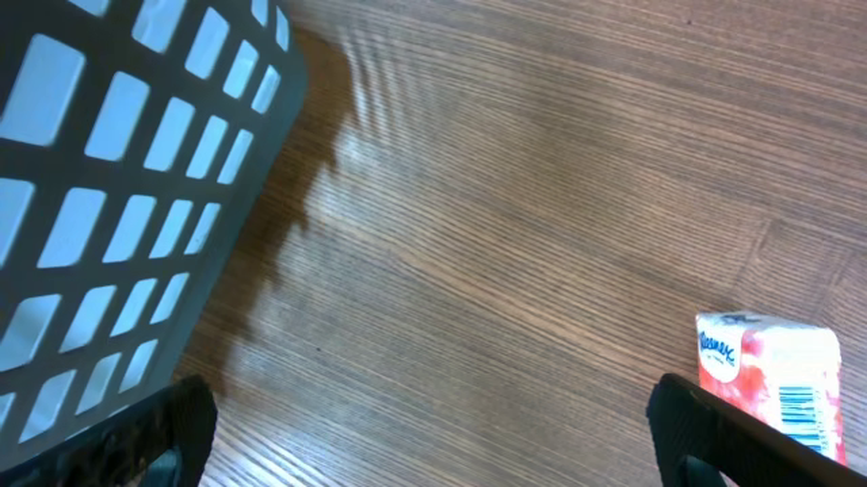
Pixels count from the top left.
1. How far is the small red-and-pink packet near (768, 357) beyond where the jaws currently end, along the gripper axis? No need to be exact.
approximately 6cm
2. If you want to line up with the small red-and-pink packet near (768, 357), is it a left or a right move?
right
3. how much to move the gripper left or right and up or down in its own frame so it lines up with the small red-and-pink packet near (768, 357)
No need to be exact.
right: 13cm, down: 4cm
